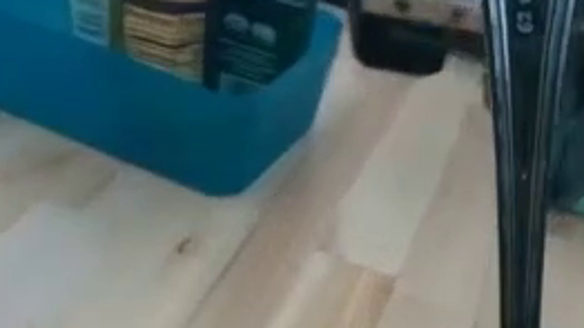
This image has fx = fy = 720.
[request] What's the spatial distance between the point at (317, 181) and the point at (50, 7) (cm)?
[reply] 19.2 cm.
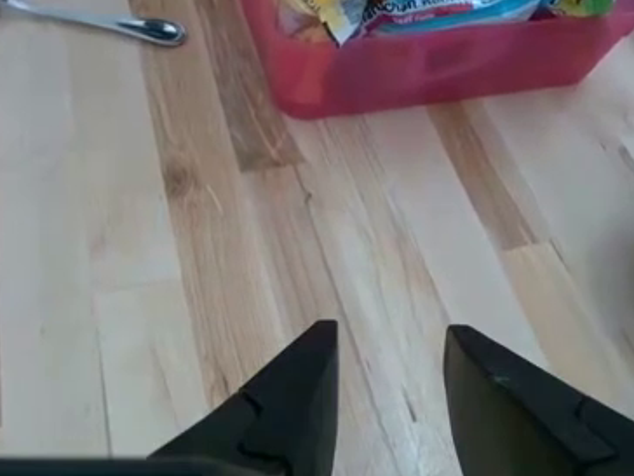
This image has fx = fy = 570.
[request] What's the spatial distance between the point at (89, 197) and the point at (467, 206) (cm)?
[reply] 21.8 cm.
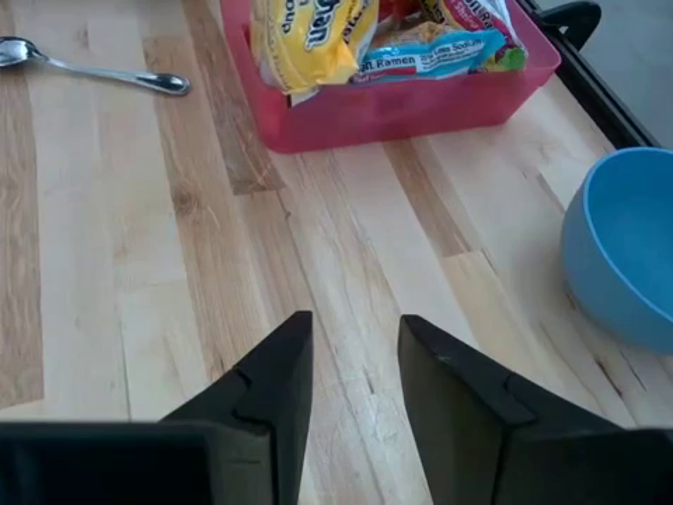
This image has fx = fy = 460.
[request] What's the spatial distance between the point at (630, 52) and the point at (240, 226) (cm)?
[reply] 256.6 cm.
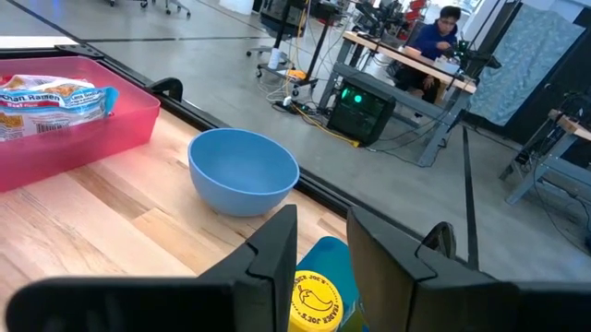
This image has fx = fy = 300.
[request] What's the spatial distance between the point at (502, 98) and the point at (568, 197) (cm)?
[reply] 257.3 cm.
